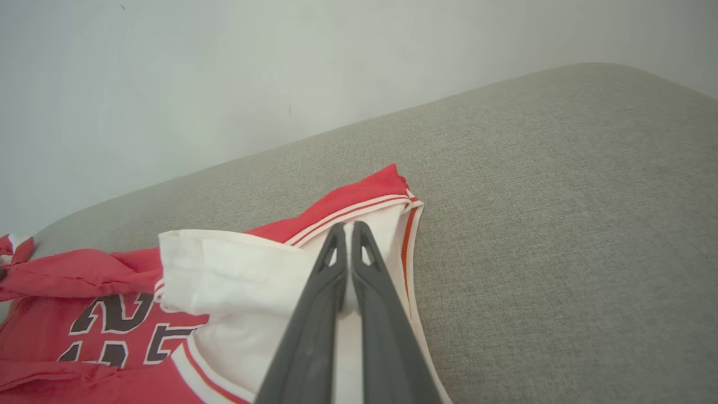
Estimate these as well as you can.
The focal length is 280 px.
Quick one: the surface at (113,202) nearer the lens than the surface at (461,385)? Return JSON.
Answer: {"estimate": false}
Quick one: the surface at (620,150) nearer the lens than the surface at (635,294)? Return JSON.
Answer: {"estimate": false}
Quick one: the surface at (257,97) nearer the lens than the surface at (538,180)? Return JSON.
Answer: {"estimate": false}
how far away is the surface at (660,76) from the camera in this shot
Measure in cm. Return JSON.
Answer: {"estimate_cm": 45.8}
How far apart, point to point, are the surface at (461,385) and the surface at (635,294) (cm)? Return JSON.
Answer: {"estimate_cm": 9.8}
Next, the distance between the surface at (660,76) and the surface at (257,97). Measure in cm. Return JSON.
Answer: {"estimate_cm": 73.6}
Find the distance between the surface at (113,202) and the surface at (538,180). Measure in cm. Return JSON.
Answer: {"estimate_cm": 56.1}
